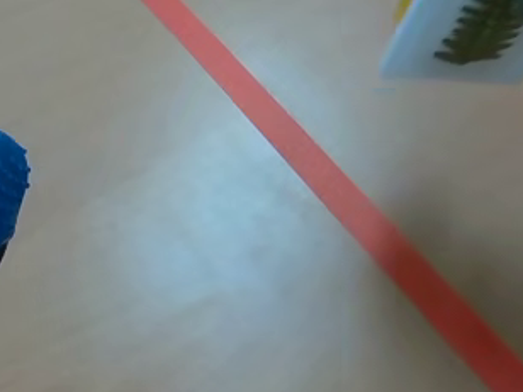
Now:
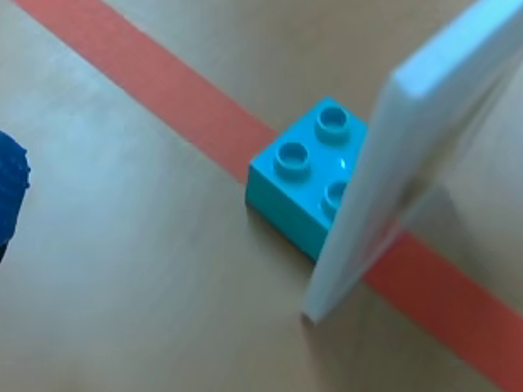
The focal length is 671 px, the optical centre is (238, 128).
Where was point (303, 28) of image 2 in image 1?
[439, 179]
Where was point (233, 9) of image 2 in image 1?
[396, 159]
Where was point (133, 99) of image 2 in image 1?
[327, 206]
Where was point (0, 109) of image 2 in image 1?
[251, 198]
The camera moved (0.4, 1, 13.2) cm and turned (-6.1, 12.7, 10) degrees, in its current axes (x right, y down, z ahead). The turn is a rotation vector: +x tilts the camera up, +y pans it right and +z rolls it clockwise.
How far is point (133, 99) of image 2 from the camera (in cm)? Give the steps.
Match in image 1: (327, 206)
Lens distortion: small
With the camera's turn undone = (327, 206) rotated by (6.1, -12.7, -10) degrees = (184, 131)
Shift in x = 184 - 133 = 51 px
Pixels from centre = 184 - 238 = -54 px
Depth = (focal length * move right - pixels from centre * move ahead) / shift = (671 * 0.4 - (-54) * 13.2) / 51 = (268.4 - (-712.8)) / 51 = 981.2 / 51 = 19.2 cm
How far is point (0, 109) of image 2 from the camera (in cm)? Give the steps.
Match in image 1: (251, 198)
Lens distortion: small
With the camera's turn undone = (251, 198) rotated by (6.1, -12.7, -10) degrees = (107, 137)
Shift in x = 107 - 0 = 107 px
Pixels from centre = 107 - 238 = -131 px
Depth = (focal length * move right - pixels from centre * move ahead) / shift = (671 * 0.4 - (-131) * 13.2) / 107 = (268.4 - (-1729.2)) / 107 = 1997.6 / 107 = 18.7 cm
